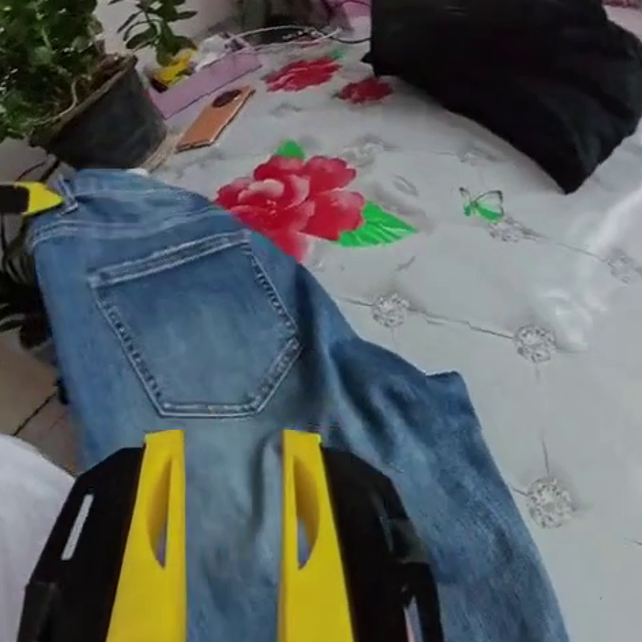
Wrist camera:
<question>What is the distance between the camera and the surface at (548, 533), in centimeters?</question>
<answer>18.9 cm</answer>
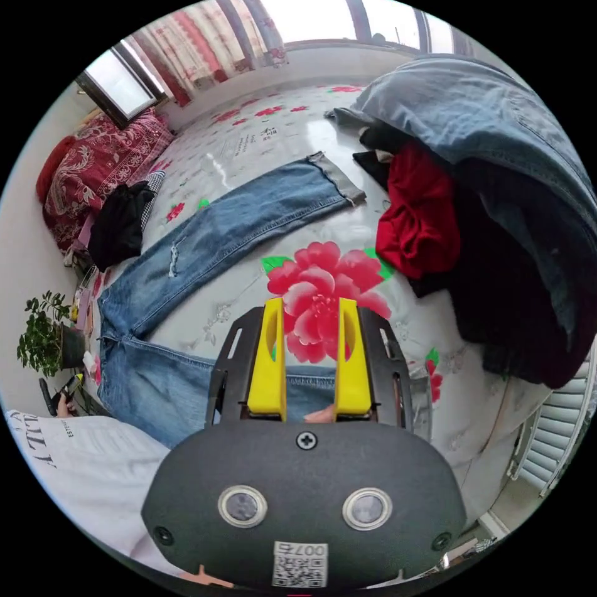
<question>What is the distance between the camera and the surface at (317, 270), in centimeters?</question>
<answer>27.7 cm</answer>
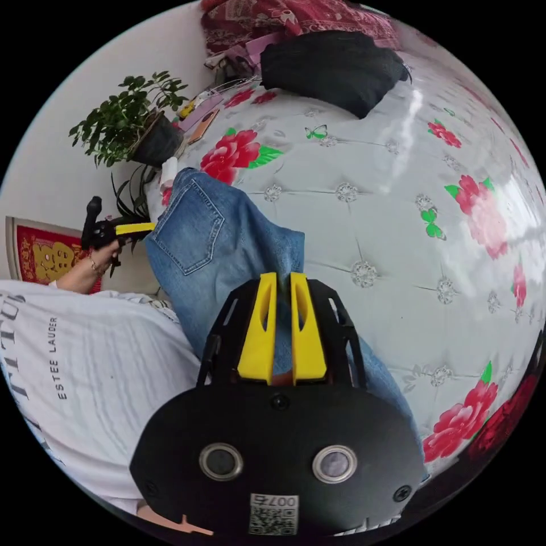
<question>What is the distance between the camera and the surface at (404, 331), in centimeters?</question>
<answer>13.7 cm</answer>
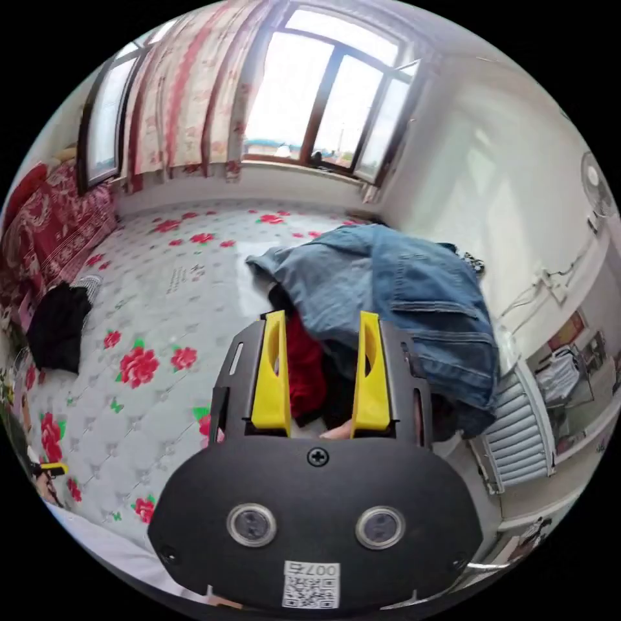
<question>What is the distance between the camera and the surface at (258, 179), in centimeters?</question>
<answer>114.8 cm</answer>
